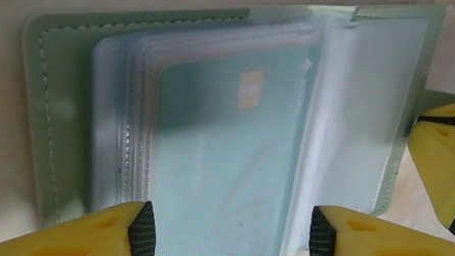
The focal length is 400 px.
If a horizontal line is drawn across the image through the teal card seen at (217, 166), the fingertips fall below it.
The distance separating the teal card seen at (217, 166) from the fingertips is 0.9 in.
